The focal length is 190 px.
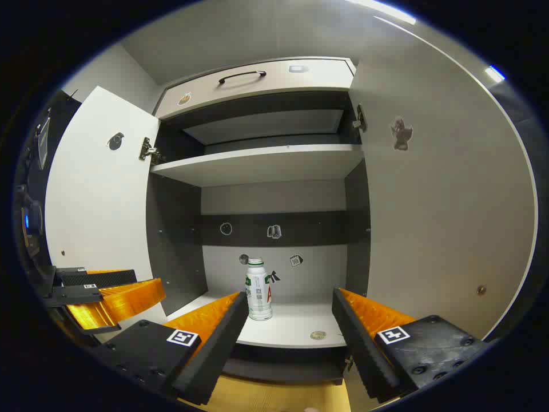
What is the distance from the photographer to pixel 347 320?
0.090m

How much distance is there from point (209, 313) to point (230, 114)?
46.6cm

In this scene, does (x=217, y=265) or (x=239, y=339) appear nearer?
(x=239, y=339)

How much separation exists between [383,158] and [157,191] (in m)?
0.485

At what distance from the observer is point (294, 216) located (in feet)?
1.808

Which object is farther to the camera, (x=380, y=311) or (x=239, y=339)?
(x=239, y=339)

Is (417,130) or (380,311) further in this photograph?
(417,130)

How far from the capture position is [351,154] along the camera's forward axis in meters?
0.327

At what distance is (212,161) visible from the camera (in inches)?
13.97

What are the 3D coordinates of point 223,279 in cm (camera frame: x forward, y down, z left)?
(57.2, 28.6, 17.9)

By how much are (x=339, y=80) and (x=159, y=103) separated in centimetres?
47.5

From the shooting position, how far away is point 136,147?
303 millimetres

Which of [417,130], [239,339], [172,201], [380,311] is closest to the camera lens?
[380,311]

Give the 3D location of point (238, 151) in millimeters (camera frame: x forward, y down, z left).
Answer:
(343, -122, 72)

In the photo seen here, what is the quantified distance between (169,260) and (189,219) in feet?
0.553

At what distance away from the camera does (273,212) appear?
0.562 m

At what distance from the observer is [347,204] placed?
0.496m

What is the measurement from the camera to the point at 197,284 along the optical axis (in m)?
0.527

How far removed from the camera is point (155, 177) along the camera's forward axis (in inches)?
15.30

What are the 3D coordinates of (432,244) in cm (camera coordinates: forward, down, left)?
(11.9, 3.9, -14.4)

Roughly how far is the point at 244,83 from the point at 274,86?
3.01 inches

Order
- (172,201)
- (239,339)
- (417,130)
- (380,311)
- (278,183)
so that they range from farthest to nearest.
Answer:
(278,183) > (172,201) > (239,339) > (417,130) > (380,311)

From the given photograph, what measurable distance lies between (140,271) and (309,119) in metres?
0.611
